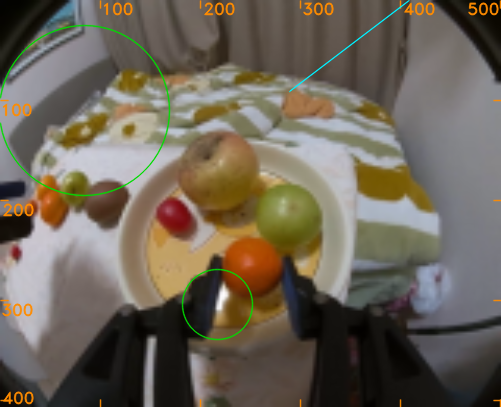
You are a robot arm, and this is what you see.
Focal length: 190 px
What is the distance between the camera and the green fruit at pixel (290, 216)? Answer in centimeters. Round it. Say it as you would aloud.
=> Thirteen centimetres.
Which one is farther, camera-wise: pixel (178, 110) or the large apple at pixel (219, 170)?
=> Pixel (178, 110).
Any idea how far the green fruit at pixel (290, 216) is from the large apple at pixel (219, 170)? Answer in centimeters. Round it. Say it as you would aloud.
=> Six centimetres.
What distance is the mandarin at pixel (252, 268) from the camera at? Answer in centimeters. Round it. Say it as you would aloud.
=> Ten centimetres.
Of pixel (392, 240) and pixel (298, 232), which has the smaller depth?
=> Pixel (298, 232).
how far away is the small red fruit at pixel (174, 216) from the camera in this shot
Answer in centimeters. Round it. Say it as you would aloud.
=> Sixteen centimetres.
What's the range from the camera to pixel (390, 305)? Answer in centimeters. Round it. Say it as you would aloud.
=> Forty-seven centimetres.
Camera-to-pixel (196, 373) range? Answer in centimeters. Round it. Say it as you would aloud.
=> Eleven centimetres.
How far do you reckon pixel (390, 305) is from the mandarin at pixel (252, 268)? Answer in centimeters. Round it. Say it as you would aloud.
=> Sixty-six centimetres.
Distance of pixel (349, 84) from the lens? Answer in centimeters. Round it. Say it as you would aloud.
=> Ninety-one centimetres.
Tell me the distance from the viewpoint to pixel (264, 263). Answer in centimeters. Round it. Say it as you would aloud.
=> Ten centimetres.
